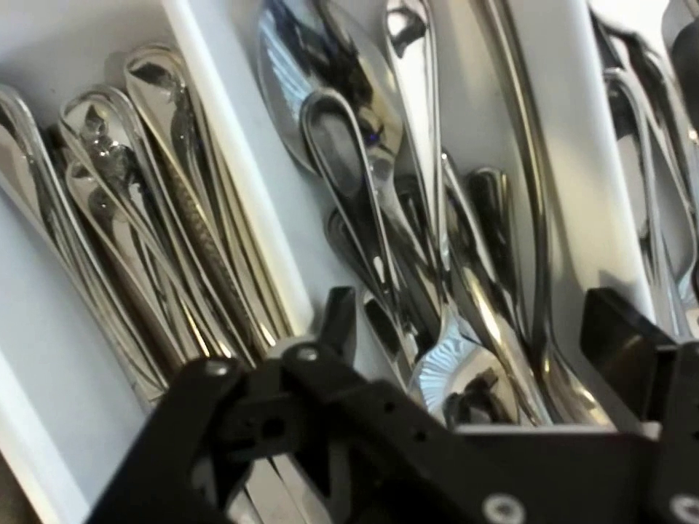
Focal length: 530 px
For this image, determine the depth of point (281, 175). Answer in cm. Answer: 16.3
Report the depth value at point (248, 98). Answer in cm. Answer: 15.6
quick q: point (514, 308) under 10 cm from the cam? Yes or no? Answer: No
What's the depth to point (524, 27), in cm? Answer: 15.9
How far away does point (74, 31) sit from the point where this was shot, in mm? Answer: 159
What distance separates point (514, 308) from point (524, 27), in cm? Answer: 8.9
